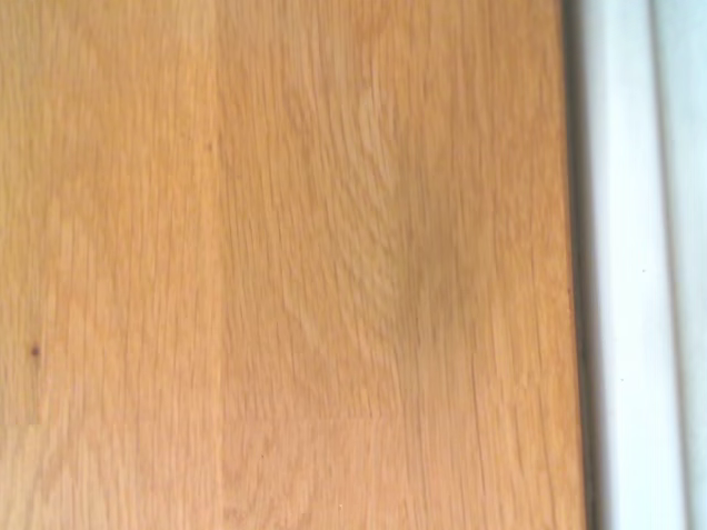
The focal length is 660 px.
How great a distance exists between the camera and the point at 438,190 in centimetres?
20.5

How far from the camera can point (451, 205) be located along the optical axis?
0.673ft

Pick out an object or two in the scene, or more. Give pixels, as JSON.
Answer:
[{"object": "countertop", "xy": [286, 266]}]

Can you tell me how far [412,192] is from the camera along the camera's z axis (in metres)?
0.205

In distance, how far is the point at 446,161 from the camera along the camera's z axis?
20.5 centimetres

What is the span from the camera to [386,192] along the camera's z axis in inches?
8.05

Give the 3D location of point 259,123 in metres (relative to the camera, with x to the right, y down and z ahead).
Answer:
(-0.029, -0.043, 0.204)

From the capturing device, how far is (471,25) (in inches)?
8.14

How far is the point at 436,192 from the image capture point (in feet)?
0.672

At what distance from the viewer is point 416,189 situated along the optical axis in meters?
0.205
